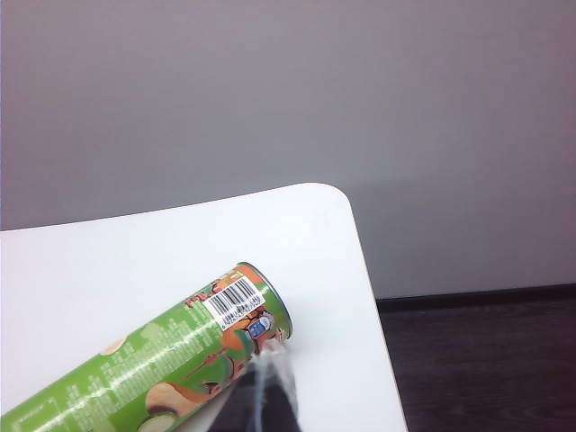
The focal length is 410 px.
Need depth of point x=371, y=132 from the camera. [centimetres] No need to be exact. about 78 cm
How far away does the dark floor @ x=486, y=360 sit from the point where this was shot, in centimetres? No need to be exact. about 107 cm
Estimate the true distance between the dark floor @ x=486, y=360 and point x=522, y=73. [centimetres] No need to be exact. about 73 cm
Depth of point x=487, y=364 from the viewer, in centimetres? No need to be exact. about 106 cm
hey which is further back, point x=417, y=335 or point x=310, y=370 point x=417, y=335
